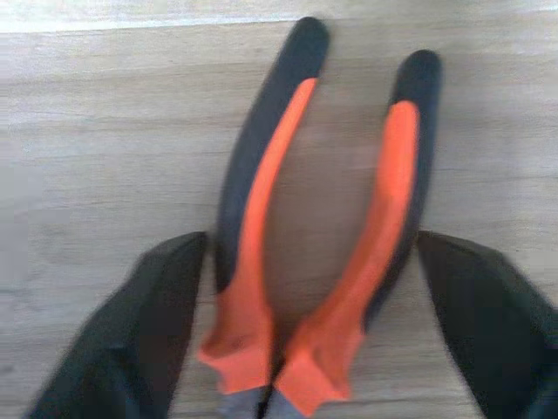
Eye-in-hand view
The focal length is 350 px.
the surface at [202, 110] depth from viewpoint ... 11 cm
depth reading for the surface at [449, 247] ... 8 cm
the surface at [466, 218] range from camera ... 10 cm
